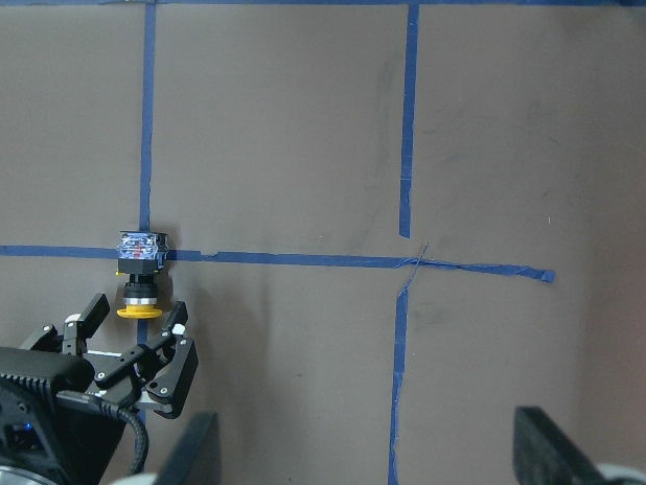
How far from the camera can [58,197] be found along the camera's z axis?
18.20 inches

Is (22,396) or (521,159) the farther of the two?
(521,159)

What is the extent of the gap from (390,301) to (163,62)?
305mm

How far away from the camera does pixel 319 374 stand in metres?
0.45

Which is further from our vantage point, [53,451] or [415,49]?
[415,49]

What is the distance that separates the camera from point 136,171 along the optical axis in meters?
0.46

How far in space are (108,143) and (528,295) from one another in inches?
16.21

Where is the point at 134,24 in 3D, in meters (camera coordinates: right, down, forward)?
(-0.175, -0.203, 0.453)

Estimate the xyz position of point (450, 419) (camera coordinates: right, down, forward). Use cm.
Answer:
(11.6, 16.2, 44.3)

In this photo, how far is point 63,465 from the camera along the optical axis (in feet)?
0.94

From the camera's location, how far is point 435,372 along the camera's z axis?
442mm

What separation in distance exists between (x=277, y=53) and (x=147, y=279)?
0.773 feet

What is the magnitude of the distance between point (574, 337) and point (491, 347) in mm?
74

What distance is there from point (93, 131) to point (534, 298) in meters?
0.43

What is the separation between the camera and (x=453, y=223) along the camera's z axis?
43.8 centimetres

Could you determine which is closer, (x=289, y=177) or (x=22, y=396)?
(x=22, y=396)

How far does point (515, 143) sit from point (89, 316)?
0.40 metres

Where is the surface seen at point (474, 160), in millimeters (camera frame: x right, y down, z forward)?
(135, -74, 435)

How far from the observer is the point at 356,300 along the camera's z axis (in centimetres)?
44.6

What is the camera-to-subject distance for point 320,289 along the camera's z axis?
17.62 inches

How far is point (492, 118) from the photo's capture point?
1.420 ft
